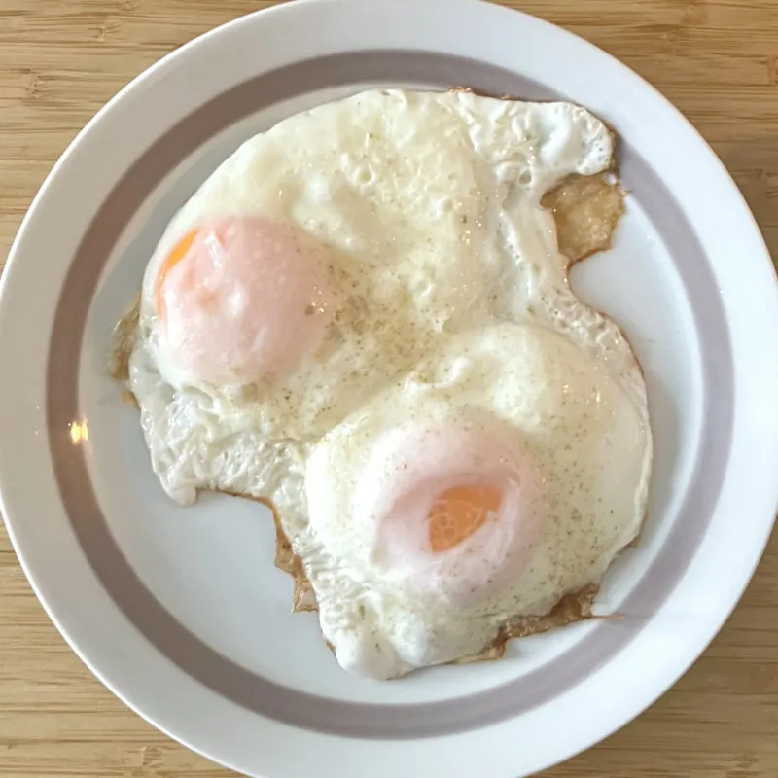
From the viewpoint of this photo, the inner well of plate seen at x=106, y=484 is 0.300 m away.
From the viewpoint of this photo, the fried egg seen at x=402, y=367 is 0.288 m away.
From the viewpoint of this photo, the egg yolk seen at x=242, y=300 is 0.275 m away.
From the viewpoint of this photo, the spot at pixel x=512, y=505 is 0.278 m away.
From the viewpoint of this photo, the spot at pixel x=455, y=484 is 0.277 m away.
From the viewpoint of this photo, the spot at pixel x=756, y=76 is 0.300 m away.
